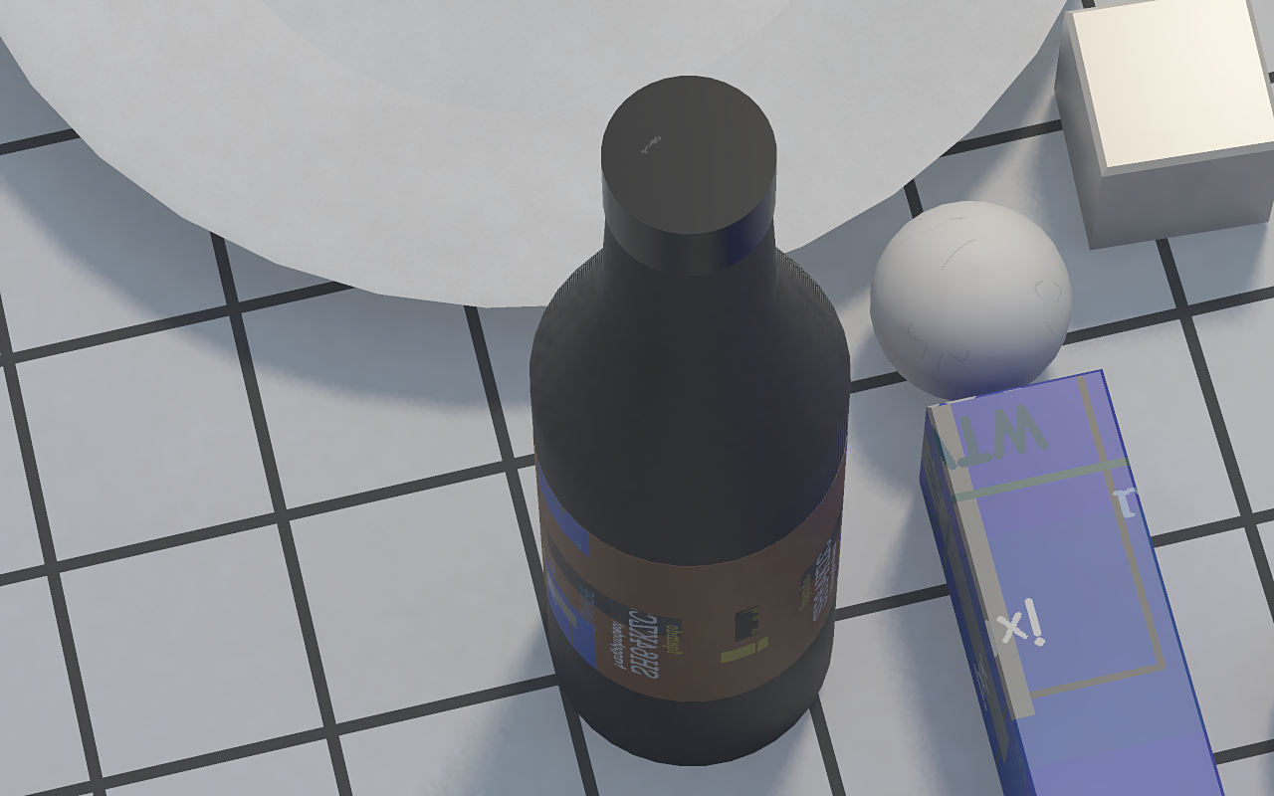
Report the point-to-point distance between the cube @ column 1167, row 118 and the bottle @ column 690, row 443. -> 0.198 m
What's the camera's distance to point column 1115, row 229? -> 1.121 m
Looking at this photo, what's the depth of point column 527, row 505? -> 1.108 m
From the camera, how far is the ball @ column 970, row 300? -> 1.081 m
The cube @ column 1167, row 118 vs the bottle @ column 690, row 443, which is nearer the lens? -> the bottle
Depth reading at point column 69, row 28? -> 1.133 m
How far is the ball @ column 970, row 300 located from point column 1115, row 229? -> 0.055 m
How far is point column 527, row 505 located from point column 427, row 15? -> 0.118 m
